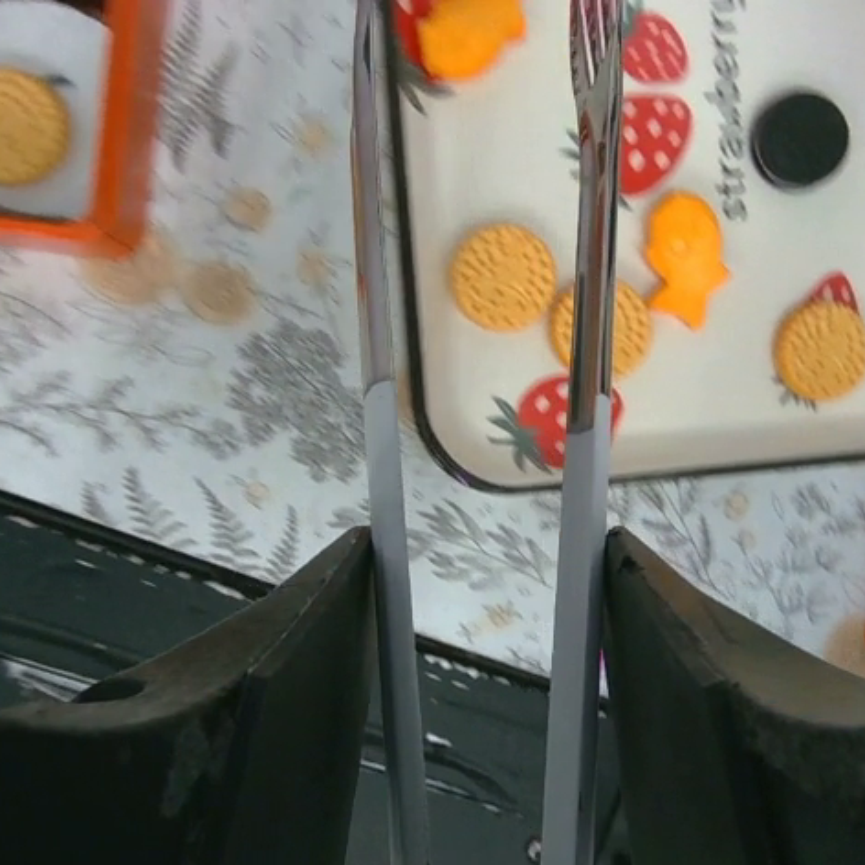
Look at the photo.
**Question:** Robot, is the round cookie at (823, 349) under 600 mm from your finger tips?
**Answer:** yes

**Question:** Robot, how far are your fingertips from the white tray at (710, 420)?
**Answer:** about 264 mm

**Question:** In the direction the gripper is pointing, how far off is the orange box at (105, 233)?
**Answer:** about 176 mm

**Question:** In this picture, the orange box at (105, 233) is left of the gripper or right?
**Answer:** left

